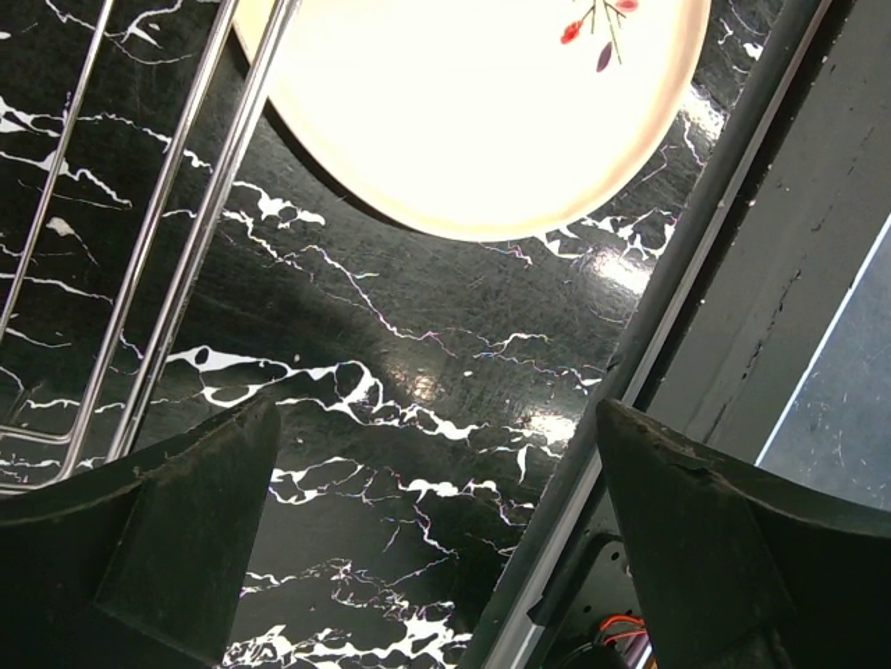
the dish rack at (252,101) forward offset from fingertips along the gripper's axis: 10.9 centimetres
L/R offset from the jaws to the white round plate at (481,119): 1.5 centimetres right
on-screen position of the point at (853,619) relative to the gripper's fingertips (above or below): Below
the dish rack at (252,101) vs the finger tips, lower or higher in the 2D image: Higher
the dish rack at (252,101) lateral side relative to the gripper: Left
